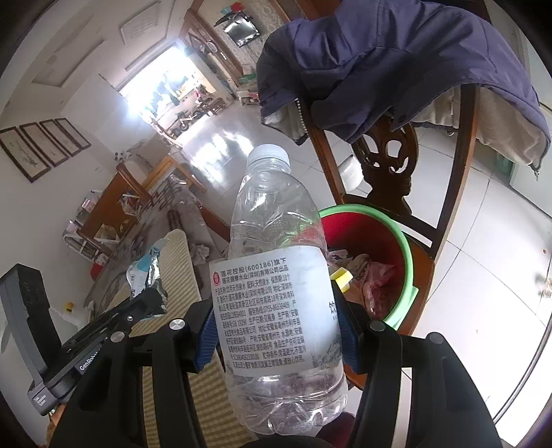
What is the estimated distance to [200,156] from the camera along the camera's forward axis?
304.4 centimetres

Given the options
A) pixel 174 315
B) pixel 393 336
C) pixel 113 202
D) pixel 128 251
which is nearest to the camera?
pixel 393 336

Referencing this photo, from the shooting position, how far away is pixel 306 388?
0.071 metres

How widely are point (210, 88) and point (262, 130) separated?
2980 mm

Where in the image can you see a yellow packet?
[341,277]

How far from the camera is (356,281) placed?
340 millimetres

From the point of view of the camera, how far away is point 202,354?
6.8 cm

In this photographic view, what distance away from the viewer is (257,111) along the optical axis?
2.939 metres

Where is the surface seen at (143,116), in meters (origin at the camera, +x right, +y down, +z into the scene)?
(-2.419, -2.125, 2.896)

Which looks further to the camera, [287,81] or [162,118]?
[162,118]

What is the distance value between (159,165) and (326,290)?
7.589ft

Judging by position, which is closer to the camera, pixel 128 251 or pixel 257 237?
pixel 257 237

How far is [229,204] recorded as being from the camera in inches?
71.97

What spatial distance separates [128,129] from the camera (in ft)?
8.611

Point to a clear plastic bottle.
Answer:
(276, 275)

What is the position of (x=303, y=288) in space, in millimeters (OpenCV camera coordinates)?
(11, 22, 82)

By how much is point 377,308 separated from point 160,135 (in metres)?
3.798

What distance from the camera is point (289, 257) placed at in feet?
0.279

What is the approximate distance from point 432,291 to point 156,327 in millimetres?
973
